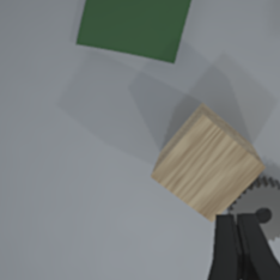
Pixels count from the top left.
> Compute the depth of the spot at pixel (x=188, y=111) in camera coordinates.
7.9 inches
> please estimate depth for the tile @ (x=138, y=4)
7.3 inches
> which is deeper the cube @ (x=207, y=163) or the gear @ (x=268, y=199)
the gear
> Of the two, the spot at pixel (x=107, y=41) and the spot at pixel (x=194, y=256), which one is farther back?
the spot at pixel (x=194, y=256)
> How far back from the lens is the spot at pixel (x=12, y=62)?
8.5 inches
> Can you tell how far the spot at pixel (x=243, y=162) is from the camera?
6.2 inches
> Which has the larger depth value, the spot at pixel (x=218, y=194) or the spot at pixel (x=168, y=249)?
the spot at pixel (x=168, y=249)
